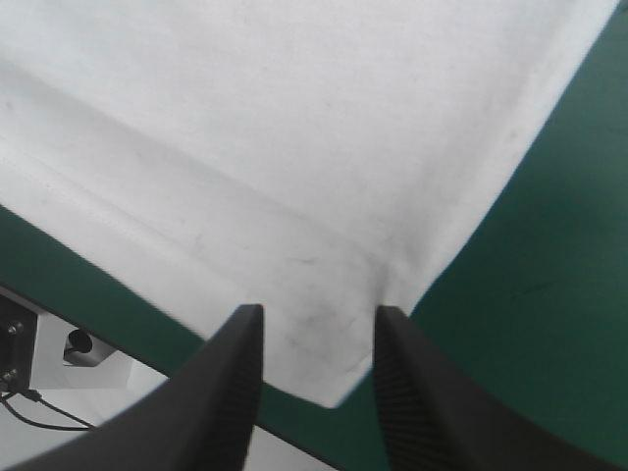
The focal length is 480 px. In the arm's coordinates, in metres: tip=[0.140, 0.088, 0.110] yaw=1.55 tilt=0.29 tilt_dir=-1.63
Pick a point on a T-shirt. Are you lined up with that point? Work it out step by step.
T-shirt: pixel (295, 147)
Going straight down, the gripper lands at: (347, 279)
Error right in the image ≈ -0.019 m
Error up in the image ≈ 0.041 m
Image right, in the arm's axes = (cos(yaw), sin(yaw)) = (cos(1.55), sin(1.55)) = (0.021, 1.000)
Image up, in the arm's axes = (-sin(yaw), cos(yaw)) = (-1.000, 0.021)
Move = error right × image right + error up × image up = -0.019 × (0.021, 1.000) + 0.041 × (-1.000, 0.021) = (-0.041, -0.018) m
Goal = tip + move = (0.140, 0.088) + (-0.041, -0.018) = (0.099, 0.070) m
Distance to move = √((-0.041)² + (-0.018)²) = 0.045 m
Lined up (within 0.02 m)? 0.045 ≥ 0.02, so no
